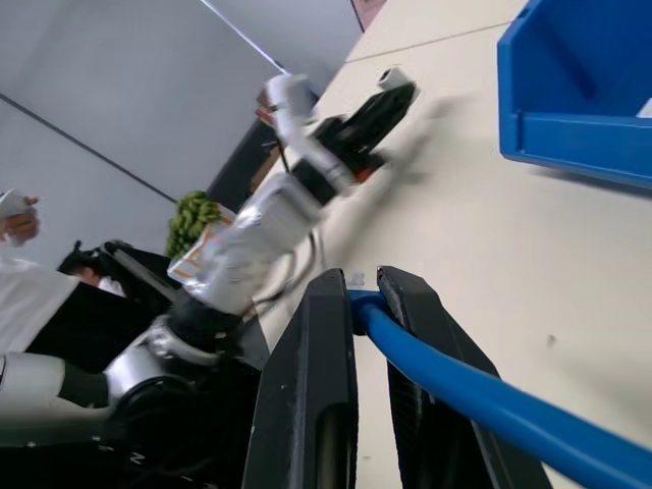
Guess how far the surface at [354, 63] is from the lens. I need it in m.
0.655 metres

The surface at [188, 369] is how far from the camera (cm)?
34.6 centimetres

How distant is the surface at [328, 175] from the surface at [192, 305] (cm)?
15.9 centimetres

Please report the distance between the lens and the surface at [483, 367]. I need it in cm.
6.5 centimetres

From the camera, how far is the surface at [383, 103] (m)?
0.339 metres

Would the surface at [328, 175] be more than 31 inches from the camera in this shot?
no

